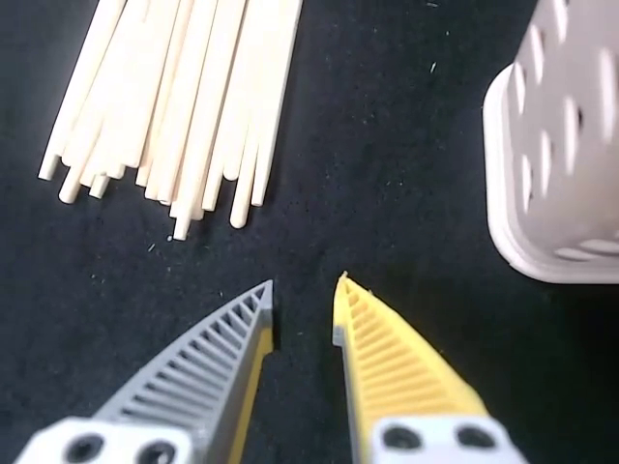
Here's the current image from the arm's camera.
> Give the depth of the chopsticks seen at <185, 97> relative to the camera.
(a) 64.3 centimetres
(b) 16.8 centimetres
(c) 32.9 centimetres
(b) 16.8 centimetres
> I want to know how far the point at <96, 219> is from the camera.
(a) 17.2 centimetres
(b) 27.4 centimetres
(a) 17.2 centimetres
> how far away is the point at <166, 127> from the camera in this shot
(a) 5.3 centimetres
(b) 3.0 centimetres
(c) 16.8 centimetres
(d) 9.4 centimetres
(c) 16.8 centimetres
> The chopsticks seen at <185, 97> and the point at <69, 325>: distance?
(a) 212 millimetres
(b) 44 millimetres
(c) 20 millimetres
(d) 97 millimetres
(d) 97 millimetres
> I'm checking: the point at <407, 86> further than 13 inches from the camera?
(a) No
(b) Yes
(a) No
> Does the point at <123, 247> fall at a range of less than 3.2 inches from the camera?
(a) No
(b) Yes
(a) No
